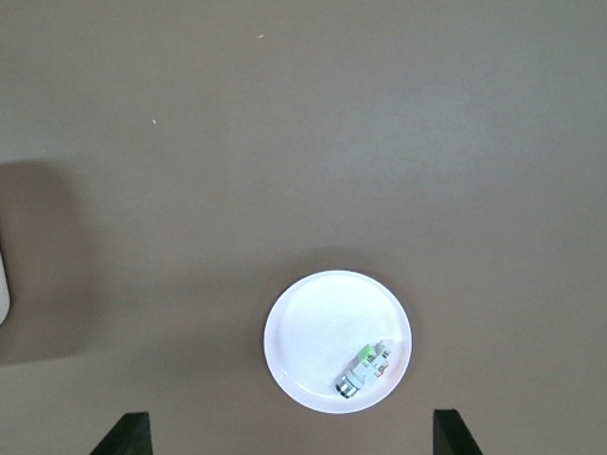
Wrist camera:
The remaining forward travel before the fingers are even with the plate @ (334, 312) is 17.0 in.
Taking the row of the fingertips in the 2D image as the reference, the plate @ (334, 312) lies above it.
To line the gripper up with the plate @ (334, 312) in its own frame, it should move 1.1 in to the right and 2.9 in down.
